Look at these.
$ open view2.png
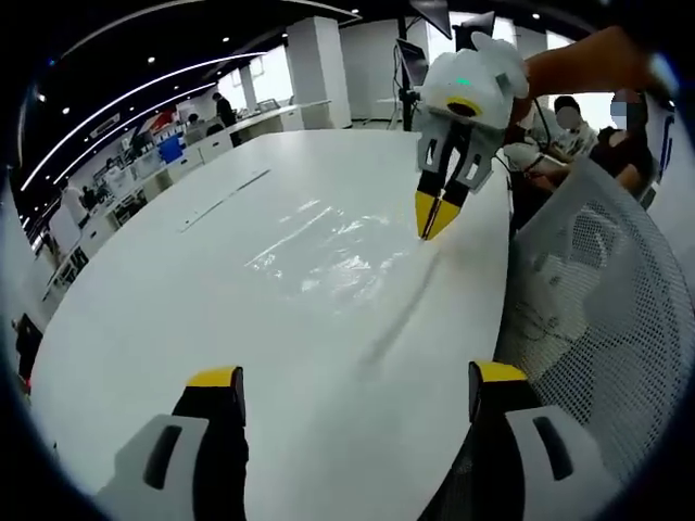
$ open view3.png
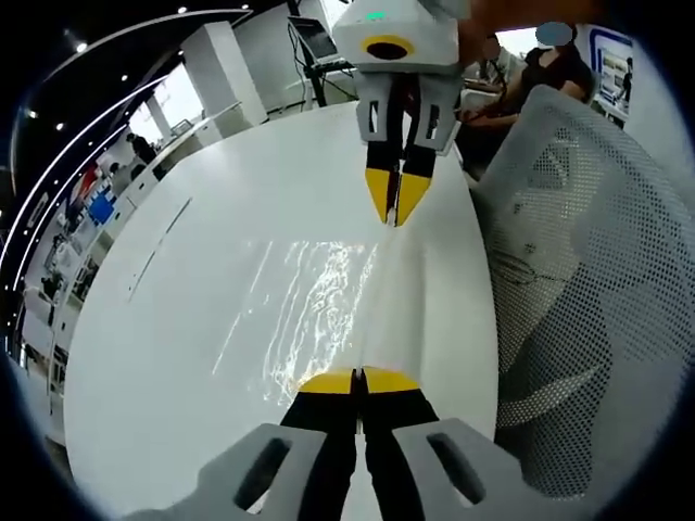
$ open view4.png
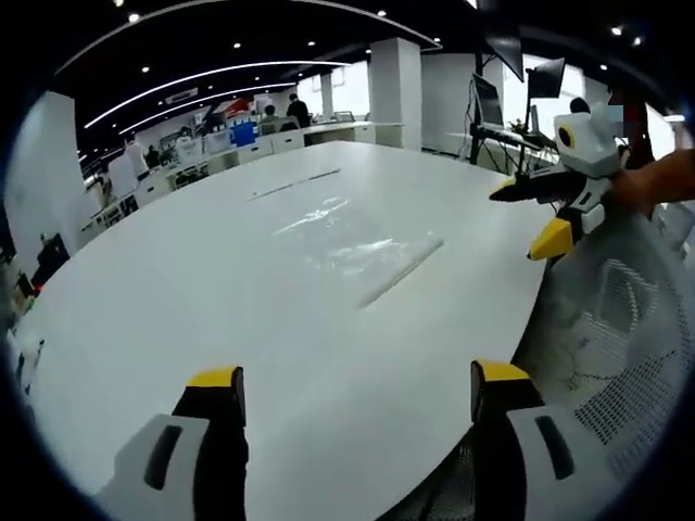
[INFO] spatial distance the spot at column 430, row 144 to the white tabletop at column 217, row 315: 528.4 centimeters
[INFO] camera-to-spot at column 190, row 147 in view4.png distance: 160.4 centimeters
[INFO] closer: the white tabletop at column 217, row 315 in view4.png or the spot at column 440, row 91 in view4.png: the white tabletop at column 217, row 315 in view4.png
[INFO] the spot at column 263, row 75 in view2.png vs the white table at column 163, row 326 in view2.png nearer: the white table at column 163, row 326 in view2.png
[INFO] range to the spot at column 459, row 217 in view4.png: 38.4 centimeters
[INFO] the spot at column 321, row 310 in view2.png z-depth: 23.3 centimeters
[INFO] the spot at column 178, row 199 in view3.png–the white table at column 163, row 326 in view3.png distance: 43.6 centimeters
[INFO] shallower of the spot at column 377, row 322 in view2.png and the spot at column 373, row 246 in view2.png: the spot at column 377, row 322 in view2.png
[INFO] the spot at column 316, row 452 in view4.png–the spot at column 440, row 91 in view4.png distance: 540.6 centimeters
